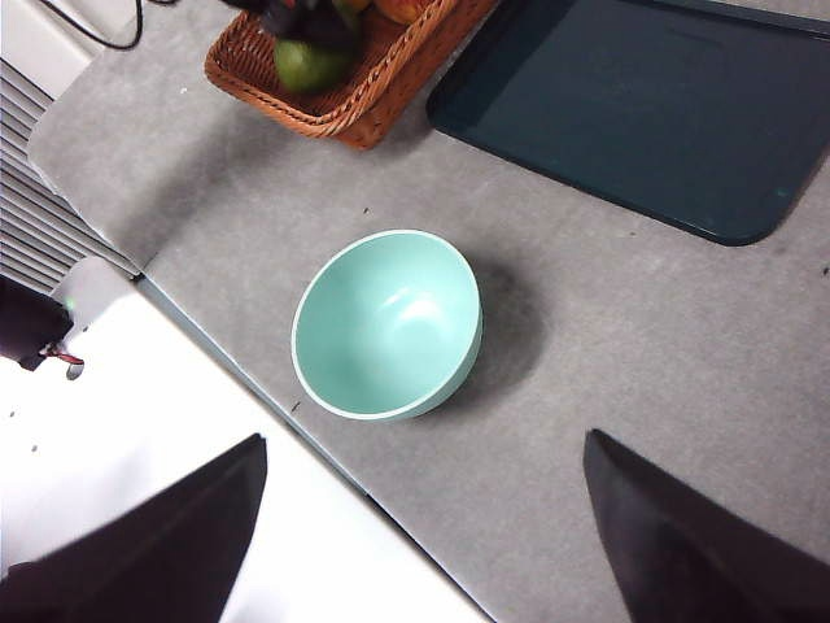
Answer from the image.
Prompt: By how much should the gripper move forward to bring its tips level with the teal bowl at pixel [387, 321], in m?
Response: Approx. 0.265 m.

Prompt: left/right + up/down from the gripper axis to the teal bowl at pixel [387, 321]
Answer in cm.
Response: 2.6 cm left, 7.9 cm down.

